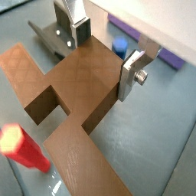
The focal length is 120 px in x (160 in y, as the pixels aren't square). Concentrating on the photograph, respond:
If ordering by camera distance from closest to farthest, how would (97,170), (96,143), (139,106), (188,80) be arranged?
(97,170)
(96,143)
(139,106)
(188,80)

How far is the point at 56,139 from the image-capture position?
0.098m

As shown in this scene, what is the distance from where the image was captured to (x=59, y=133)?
0.329ft

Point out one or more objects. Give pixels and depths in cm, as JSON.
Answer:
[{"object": "red peg", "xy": [23, 150], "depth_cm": 11.6}]

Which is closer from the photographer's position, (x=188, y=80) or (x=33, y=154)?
(x=33, y=154)

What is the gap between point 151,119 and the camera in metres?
0.234

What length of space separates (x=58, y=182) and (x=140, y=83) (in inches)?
6.46

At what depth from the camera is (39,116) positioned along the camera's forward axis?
0.135 metres

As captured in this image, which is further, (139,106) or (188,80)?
(188,80)

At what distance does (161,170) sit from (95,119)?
0.151 metres

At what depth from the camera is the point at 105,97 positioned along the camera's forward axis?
119 mm

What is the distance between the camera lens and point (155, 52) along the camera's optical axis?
9.0cm

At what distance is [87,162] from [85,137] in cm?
1.5

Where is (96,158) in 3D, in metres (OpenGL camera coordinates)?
(0.000, -0.035, -0.090)

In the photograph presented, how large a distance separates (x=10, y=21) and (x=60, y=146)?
40.8cm

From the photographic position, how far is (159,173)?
19.3 centimetres

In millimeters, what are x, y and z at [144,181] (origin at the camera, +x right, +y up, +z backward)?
(77, -100, -188)

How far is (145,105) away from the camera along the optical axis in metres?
0.247
